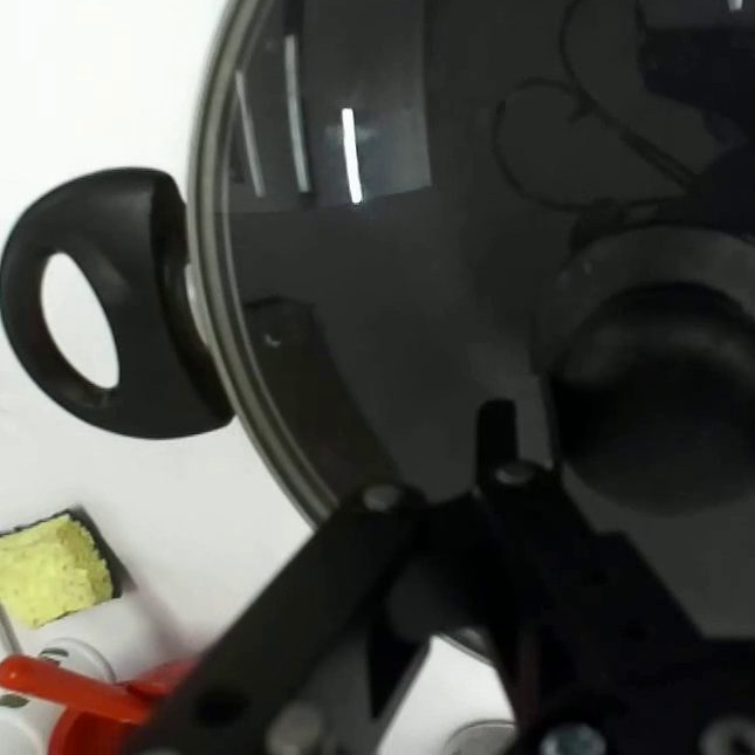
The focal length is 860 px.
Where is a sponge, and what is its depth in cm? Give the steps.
Pixel: (45, 565)
Edge pixels: (30, 524), (65, 615)
Apparent size = √((65 - 30)² + (615 - 524)²) = 97 px
True size ≈ 5.0 cm
Depth = focal length · true size / apparent size = 860 · 5.0 / 97 = 44.3 cm
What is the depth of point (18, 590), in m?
0.430
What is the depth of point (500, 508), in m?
0.119
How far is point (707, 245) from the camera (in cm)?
16.6
